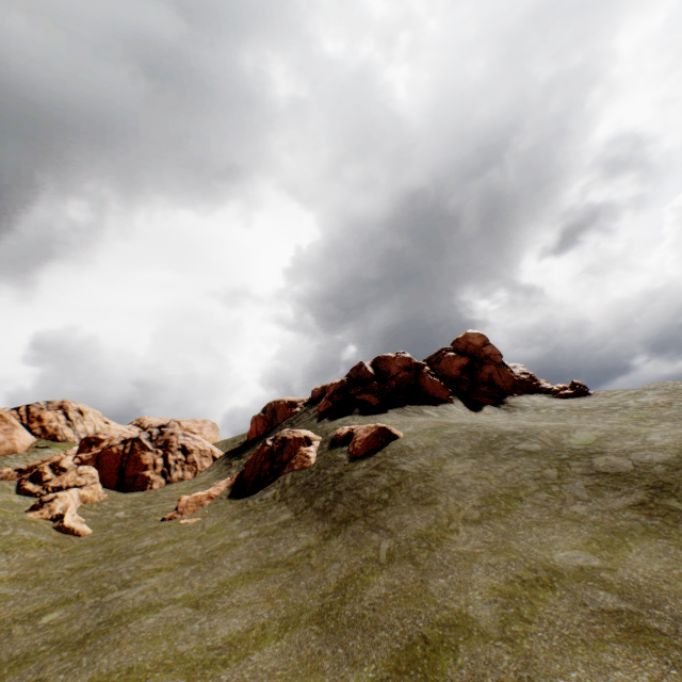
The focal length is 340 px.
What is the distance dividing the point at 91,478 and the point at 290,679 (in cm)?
2547

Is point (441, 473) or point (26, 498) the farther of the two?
point (26, 498)

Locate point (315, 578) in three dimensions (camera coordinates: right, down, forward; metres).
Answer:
(-0.77, 7.32, 10.53)

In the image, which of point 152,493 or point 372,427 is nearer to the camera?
point 372,427

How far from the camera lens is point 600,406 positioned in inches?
985

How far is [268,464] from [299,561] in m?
10.8

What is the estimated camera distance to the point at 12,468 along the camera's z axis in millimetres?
24766

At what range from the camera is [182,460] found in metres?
31.8

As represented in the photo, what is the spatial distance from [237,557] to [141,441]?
23383 millimetres

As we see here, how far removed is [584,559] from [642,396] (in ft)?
76.5

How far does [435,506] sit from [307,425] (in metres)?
16.6

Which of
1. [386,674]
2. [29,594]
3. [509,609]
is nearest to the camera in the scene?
[386,674]

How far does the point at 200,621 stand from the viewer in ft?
31.1

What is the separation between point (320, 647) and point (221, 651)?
248 cm

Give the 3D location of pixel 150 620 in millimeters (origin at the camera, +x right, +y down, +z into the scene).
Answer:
(-5465, 8036, 9797)

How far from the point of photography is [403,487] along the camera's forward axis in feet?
46.8

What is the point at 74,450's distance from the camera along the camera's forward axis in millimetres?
34062

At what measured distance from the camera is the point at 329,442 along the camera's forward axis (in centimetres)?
2192

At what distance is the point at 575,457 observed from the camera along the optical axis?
14.1 metres

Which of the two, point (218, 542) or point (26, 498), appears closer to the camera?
point (218, 542)

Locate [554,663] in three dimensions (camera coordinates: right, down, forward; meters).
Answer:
(3.94, 5.95, 6.29)

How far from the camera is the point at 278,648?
8141 mm

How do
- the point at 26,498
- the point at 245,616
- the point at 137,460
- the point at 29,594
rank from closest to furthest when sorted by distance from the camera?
the point at 245,616
the point at 29,594
the point at 26,498
the point at 137,460
